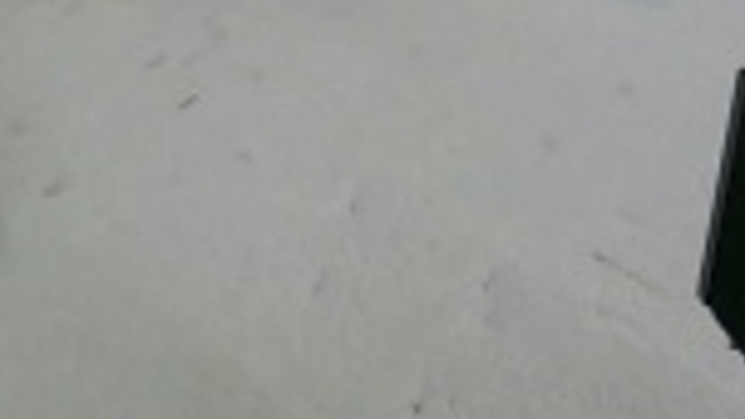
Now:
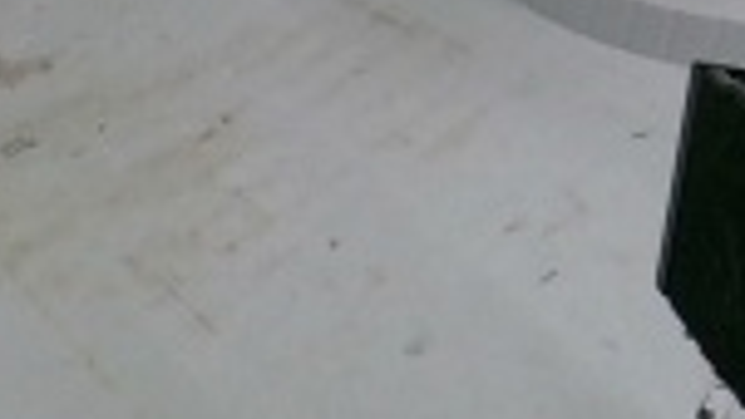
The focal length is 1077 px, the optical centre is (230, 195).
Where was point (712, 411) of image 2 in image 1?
[340, 201]
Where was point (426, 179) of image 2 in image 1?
[70, 30]
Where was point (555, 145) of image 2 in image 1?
out of view
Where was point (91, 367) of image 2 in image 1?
out of view
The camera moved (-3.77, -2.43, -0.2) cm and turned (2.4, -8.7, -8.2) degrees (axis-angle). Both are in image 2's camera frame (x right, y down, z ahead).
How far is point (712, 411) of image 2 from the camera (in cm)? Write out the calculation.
Match in image 1: (340, 201)
Lens distortion: small
With the camera's turn undone = (340, 201) rotated by (-2.4, 8.7, 8.2) degrees = (504, 275)
Disparity in x = 504 − 712 = -208 px
Pixels from centre = 504 − 230 = 274 px
Depth = (focal length × move right − pixels from centre × move ahead) / disparity = (1077 × (-3.77) − 274 × (-0.2)) / (-208) = (-4060.29 − (-54.8)) / (-208) = -4005.49 / (-208) = 19.3 cm
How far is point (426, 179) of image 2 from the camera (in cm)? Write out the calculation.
Match in image 1: (70, 30)
Lens distortion: small
With the camera's turn undone = (70, 30) rotated by (-2.4, 8.7, 8.2) degrees = (256, 68)
Disparity in x = 256 − 426 = -170 px
Pixels from centre = 256 − 230 = 26 px
Depth = (focal length × move right − pixels from centre × move ahead) / disparity = (1077 × (-3.77) − 26 × (-0.2)) / (-170) = (-4060.29 − (-5.2)) / (-170) = -4055.09 / (-170) = 23.9 cm
